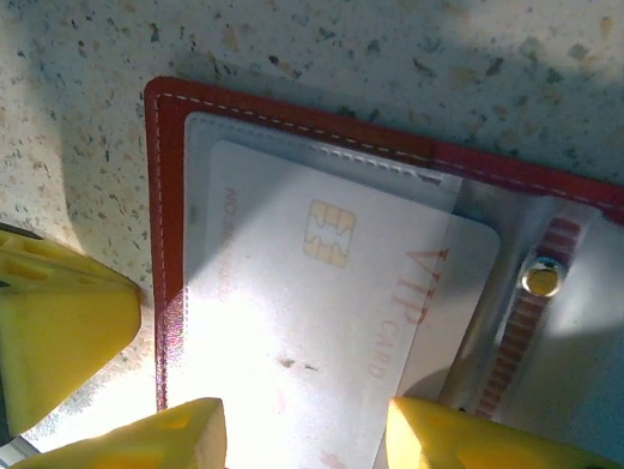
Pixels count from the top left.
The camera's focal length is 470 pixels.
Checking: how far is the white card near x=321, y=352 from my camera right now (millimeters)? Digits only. 95
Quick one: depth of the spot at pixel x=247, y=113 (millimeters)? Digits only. 87
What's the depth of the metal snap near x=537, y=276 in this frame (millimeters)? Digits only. 73
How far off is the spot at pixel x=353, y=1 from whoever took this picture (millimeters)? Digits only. 76
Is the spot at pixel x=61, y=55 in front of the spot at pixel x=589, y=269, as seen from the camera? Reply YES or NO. NO
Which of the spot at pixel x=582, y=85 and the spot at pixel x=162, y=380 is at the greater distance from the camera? spot at pixel x=162, y=380
